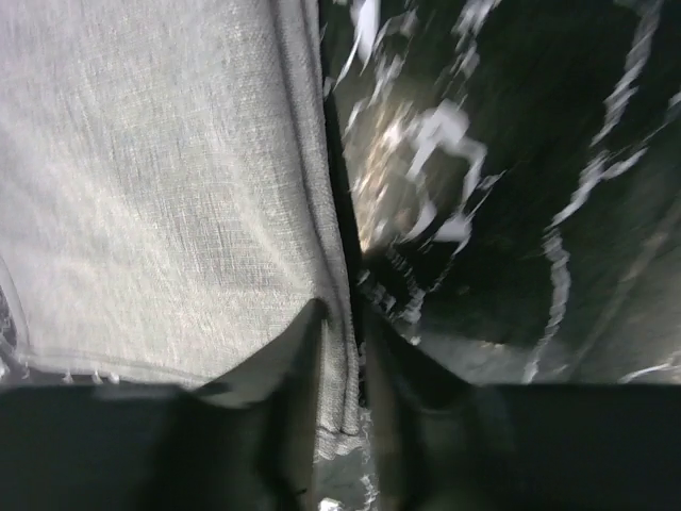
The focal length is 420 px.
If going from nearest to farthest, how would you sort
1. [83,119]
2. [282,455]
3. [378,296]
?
[282,455] → [378,296] → [83,119]

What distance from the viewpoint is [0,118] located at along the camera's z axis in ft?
0.65

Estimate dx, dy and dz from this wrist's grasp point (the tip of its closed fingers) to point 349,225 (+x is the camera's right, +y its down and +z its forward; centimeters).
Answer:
(0.3, -3.1, -0.5)

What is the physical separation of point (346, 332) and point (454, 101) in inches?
3.48

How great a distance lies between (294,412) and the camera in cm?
10.2

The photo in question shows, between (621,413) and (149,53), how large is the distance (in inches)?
6.51

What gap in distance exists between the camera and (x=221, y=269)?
16.9 centimetres

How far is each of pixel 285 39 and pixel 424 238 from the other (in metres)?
0.07

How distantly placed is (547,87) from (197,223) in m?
0.13

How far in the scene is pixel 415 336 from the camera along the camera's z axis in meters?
0.15

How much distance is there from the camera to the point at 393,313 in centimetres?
15.0

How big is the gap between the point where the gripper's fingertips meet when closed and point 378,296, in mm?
15

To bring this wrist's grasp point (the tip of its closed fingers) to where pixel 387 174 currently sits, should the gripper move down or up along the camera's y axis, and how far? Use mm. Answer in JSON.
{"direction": "up", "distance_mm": 46}

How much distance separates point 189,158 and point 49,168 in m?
0.09

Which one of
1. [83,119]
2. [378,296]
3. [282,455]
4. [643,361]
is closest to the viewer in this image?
[282,455]

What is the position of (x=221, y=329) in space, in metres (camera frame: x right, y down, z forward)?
(-0.055, 0.031, 0.186)

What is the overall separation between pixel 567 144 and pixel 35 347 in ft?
1.07

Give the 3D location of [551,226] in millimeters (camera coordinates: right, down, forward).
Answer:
(58, -9, 116)

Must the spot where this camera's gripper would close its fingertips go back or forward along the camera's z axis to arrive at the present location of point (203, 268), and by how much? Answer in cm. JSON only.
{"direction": "forward", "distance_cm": 2.4}

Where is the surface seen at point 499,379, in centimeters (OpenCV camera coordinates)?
(5.3, 4.1, 14.1)

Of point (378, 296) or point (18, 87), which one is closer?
point (378, 296)

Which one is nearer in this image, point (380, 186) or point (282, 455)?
point (282, 455)

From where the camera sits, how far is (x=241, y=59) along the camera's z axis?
0.13m

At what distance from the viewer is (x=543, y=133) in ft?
0.36

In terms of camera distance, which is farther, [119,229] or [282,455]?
[119,229]

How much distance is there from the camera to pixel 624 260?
0.366 feet

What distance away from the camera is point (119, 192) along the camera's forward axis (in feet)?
0.58
